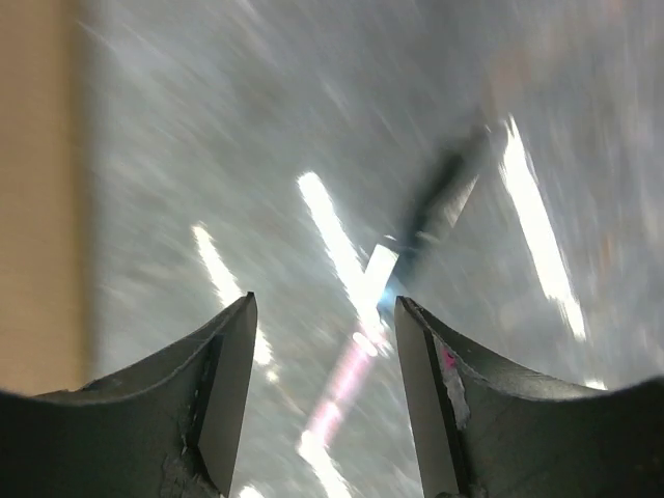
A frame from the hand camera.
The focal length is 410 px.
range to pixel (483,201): 19 centimeters
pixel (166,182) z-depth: 23 centimeters
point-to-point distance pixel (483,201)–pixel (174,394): 16 centimeters
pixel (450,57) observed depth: 17 centimeters
